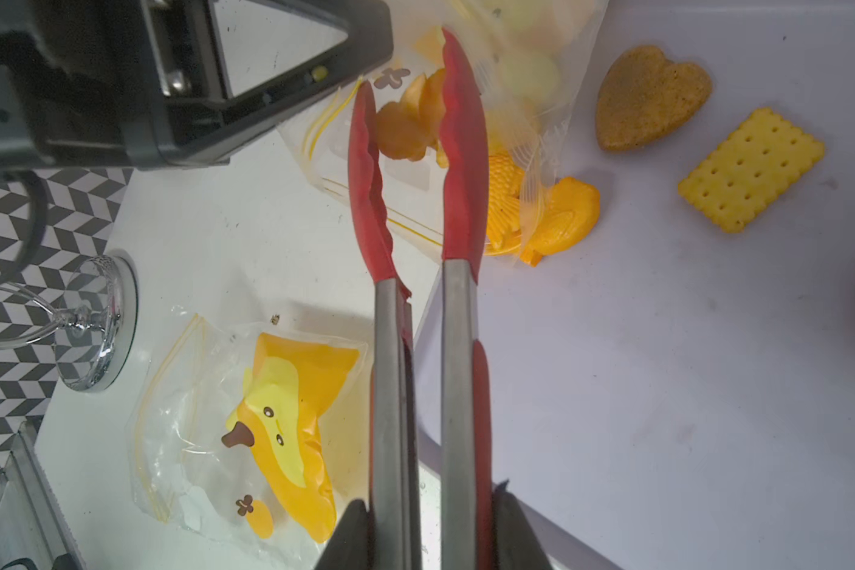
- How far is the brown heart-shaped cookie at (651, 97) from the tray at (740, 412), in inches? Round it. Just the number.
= 6
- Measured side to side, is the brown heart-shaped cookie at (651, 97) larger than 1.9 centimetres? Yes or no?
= yes
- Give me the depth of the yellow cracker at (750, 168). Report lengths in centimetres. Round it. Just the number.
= 18
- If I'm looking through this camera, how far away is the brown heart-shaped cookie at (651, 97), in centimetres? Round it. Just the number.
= 20
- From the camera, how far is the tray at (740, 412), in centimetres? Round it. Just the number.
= 17
